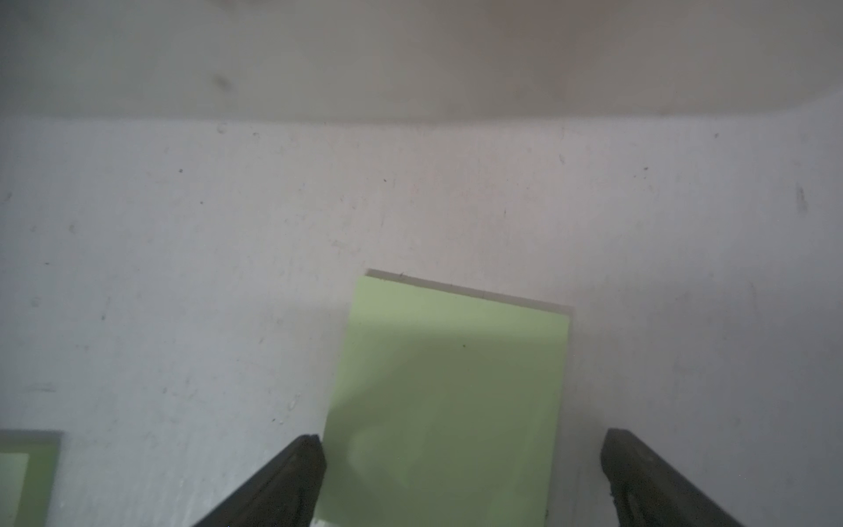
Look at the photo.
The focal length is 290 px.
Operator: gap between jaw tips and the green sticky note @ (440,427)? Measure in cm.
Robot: 0.5
